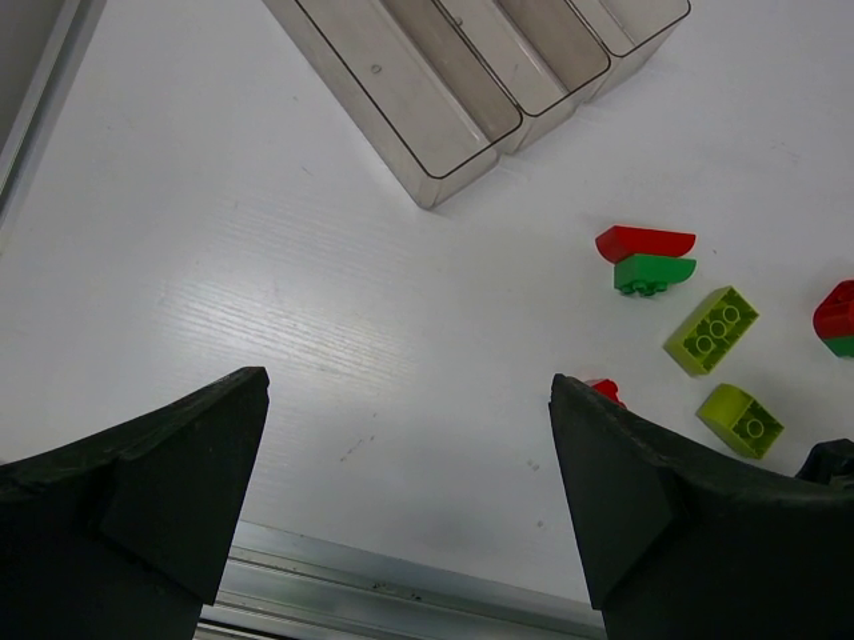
[request] Right or left — which way should the gripper go to back away from the yellow-green lego at (725, 316)?
[reply] Left.
[request] Would shifting the red lego at (621, 243) to the right be the way to align it with the stationary gripper?
[reply] No.
[request] Along the gripper's pointing axis, does a displacement of 0.3 m bring the fingertips beyond the plane level with the red lego at (621, 243)?
[reply] Yes.
[request] Moving forward 0.4 m, would the gripper's fingertips go farther than the yellow-green lego at (725, 316)?
[reply] Yes.
